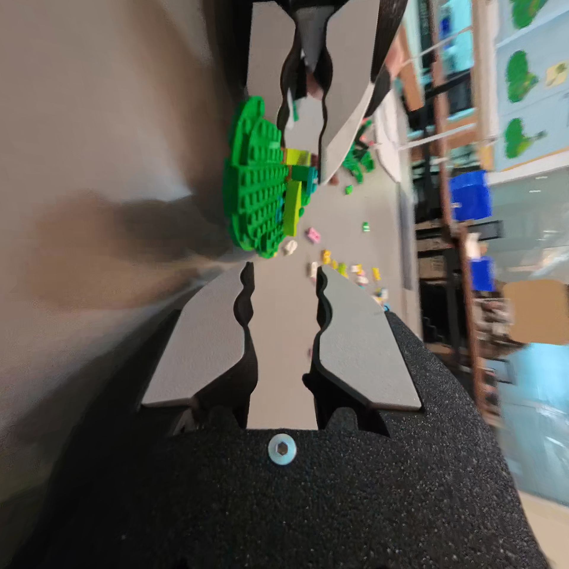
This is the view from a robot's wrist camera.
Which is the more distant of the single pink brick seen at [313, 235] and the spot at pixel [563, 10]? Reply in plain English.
In terms of distance to the camera, between the single pink brick seen at [313, 235] and the spot at pixel [563, 10] the larger belongs to the spot at pixel [563, 10].
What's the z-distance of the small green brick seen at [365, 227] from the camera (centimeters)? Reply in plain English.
Seen from the camera, the small green brick seen at [365, 227] lies at a depth of 34.4 cm.
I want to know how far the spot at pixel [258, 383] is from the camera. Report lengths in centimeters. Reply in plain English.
Looking through the camera, the spot at pixel [258, 383] is about 16.0 cm away.
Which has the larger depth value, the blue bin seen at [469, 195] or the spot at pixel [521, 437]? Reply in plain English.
Between the spot at pixel [521, 437] and the blue bin seen at [469, 195], the one that lies farther from the camera is the spot at pixel [521, 437].
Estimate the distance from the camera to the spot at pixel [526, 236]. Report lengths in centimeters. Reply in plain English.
Seen from the camera, the spot at pixel [526, 236] lies at a depth of 307.2 cm.
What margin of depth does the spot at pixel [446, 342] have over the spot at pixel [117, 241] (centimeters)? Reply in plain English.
Relative to the spot at pixel [117, 241], the spot at pixel [446, 342] is further back by 141.5 cm.
